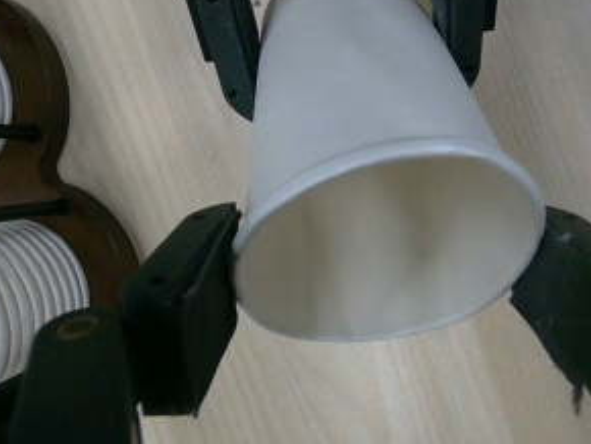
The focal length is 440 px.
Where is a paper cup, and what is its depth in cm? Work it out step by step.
Location: (388, 235)
Endpoints: (374, 339), (419, 8)
Span in the image = sqrt((419 - 374)**2 + (339 - 8)**2) = 334 px
Physical span ~ 7.4 cm
Depth = focal length * physical span / span in the image = 440 * 7.4 / 334 = 9.7 cm
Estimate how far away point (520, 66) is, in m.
0.17
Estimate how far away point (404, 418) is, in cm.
18.8
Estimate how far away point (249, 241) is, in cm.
7.4
